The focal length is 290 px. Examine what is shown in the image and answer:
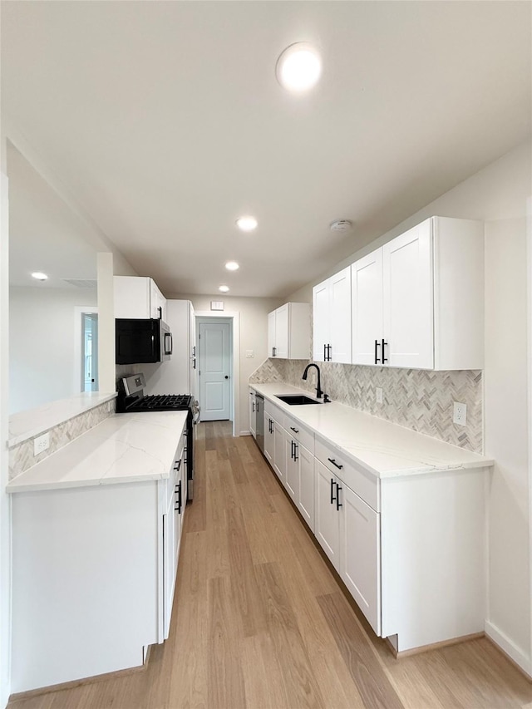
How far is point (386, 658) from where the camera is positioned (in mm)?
1385

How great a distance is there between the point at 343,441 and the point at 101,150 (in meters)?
2.03

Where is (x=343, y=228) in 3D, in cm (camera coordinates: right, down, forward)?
(61, -99, 223)

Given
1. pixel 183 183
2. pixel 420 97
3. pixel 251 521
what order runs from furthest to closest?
1. pixel 251 521
2. pixel 183 183
3. pixel 420 97

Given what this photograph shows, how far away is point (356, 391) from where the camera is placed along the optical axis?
9.39 feet

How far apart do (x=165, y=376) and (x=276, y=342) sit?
5.87 ft

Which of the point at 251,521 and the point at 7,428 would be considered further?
the point at 251,521

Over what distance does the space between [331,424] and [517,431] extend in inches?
44.3

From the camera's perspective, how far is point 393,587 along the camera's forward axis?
1.39 metres

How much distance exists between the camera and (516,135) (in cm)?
129

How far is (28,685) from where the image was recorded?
1.24 m

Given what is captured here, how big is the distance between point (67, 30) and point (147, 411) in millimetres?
2463

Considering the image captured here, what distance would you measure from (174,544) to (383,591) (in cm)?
118

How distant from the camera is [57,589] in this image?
1254mm

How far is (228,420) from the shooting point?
6254mm

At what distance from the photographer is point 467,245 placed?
150 centimetres

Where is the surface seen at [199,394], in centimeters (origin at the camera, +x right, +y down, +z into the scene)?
(-141, 85, 611)

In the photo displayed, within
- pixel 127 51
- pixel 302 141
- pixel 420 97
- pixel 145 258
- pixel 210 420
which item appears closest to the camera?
pixel 127 51

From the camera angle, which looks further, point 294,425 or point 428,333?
point 294,425

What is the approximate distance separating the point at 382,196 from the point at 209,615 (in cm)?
269

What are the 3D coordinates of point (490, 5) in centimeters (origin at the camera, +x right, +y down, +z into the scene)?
(63, -98, 80)

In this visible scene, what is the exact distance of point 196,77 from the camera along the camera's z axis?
1.00m
